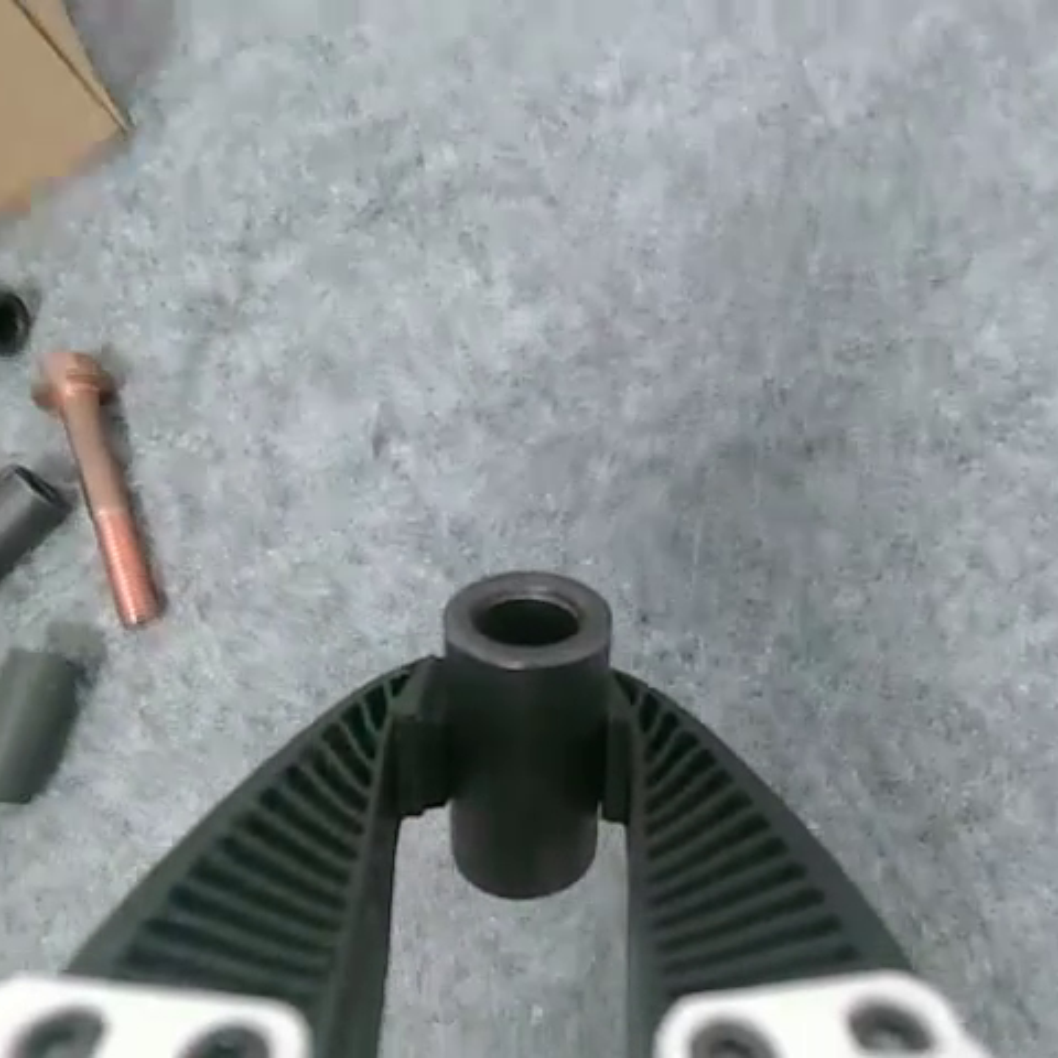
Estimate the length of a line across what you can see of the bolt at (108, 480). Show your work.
True span: about 7.3 cm
Edge pixels: (59, 353), (160, 614)
Span in the image = sqrt((160 - 59)^2 + (614 - 353)^2) = 280 px
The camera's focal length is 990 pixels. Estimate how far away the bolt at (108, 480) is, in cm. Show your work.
Depth = focal length * true span / span in the image = 990 * 7.3 / 280 = 25.8 cm
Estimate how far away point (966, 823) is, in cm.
21.5
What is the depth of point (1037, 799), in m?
0.215
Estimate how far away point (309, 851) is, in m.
0.092
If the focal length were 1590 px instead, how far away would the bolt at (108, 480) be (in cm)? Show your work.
Depth = focal length * true span / span in the image = 1590 * 7.3 / 280 = 41.5 cm
